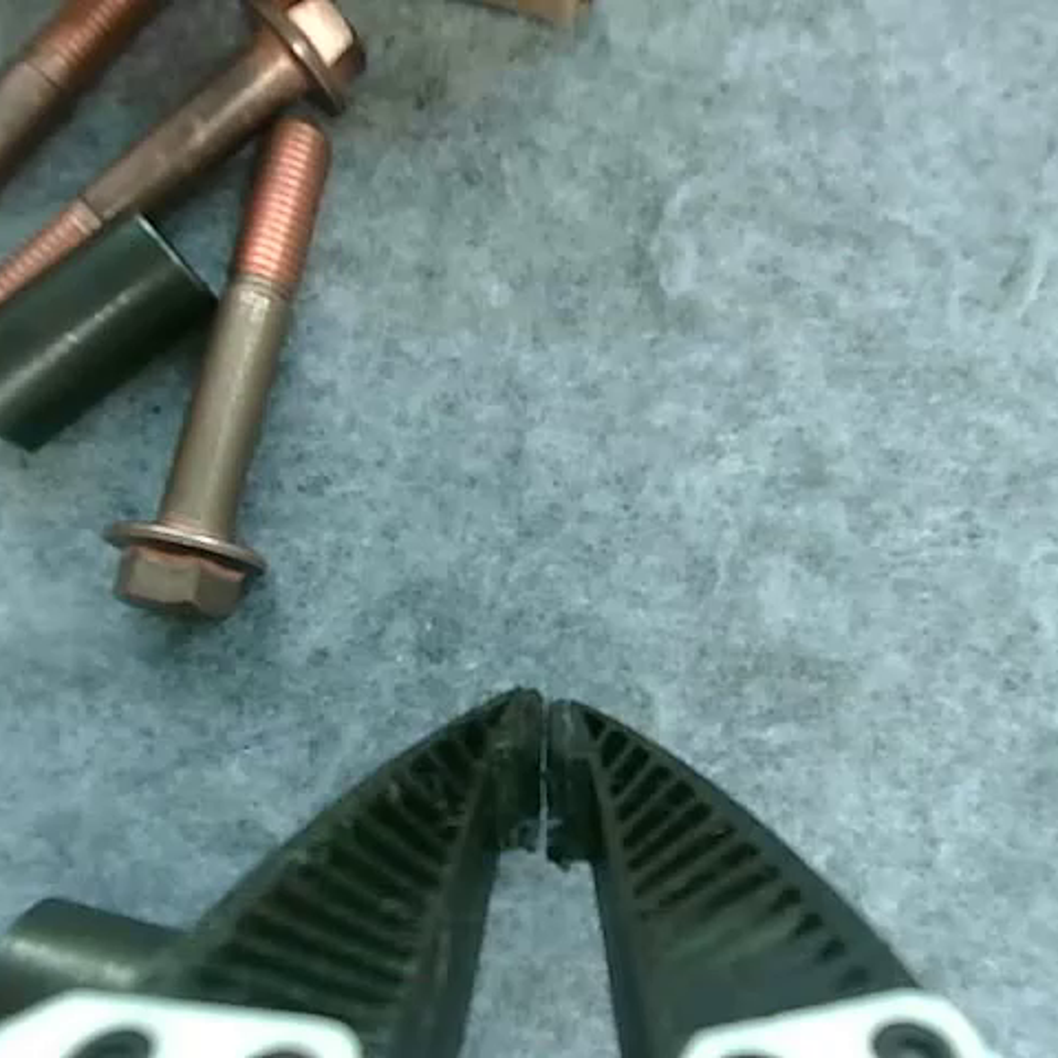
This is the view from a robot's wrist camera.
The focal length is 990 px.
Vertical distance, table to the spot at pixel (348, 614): 0.0 centimeters
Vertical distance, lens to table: 14.1 centimeters
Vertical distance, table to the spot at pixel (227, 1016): 6.3 centimeters
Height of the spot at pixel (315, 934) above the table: 5.2 centimeters
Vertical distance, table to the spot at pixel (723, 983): 5.5 centimeters
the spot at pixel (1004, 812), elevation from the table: 0.0 centimeters
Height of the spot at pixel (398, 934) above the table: 5.0 centimeters
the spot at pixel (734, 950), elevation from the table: 5.2 centimeters
